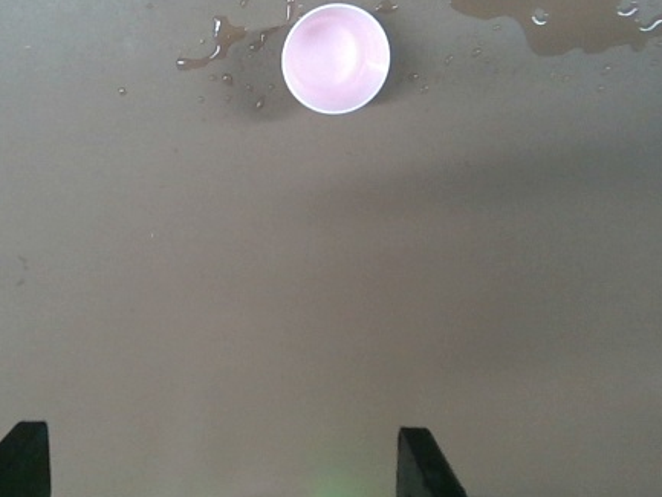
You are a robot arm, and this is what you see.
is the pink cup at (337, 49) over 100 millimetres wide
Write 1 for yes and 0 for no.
0

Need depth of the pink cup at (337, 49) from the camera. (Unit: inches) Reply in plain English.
The pink cup at (337, 49) has a depth from the camera of 18.8 inches.

